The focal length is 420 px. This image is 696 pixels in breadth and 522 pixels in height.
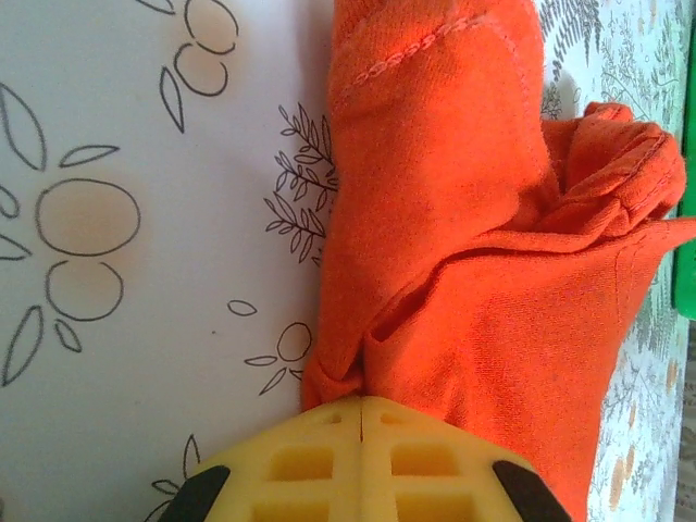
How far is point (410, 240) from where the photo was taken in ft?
0.25

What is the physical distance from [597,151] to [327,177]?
0.08 meters

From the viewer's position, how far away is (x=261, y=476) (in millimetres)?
63

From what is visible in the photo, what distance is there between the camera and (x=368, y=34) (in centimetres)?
7.0

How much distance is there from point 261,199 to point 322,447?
0.147 ft

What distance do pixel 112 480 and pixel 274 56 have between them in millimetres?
75

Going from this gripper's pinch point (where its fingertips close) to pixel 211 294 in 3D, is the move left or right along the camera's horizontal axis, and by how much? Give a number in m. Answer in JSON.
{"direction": "left", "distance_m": 0.026}

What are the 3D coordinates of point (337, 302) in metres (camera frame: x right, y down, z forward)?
(-0.003, 0.008, 0.081)

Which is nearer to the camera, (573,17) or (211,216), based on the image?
(211,216)

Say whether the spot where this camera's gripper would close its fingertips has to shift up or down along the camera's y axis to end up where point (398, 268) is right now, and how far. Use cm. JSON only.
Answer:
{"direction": "up", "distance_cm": 3.3}

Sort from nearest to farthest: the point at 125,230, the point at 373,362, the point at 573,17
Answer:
1. the point at 125,230
2. the point at 373,362
3. the point at 573,17

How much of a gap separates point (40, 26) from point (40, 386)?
1.83 inches

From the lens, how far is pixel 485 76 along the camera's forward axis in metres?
0.07

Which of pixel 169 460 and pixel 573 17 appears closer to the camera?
pixel 169 460

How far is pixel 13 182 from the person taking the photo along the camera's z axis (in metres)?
0.05

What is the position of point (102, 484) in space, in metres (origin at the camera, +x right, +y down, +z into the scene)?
(-0.037, 0.033, 0.061)

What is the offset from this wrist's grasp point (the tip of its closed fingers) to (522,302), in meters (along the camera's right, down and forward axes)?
(0.038, -0.025, 0.005)

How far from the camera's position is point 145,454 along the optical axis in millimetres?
66

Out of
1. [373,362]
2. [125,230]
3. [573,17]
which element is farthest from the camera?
[573,17]

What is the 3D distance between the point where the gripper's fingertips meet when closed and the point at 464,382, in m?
0.03

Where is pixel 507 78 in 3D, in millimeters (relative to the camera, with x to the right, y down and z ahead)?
(29, -34, 78)

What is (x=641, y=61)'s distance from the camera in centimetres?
28.0

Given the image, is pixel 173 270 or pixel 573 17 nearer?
pixel 173 270

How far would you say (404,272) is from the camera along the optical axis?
0.08m

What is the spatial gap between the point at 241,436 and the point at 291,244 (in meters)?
0.04

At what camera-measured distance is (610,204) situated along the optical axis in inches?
4.02

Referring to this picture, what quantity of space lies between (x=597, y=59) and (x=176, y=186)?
9.11 inches
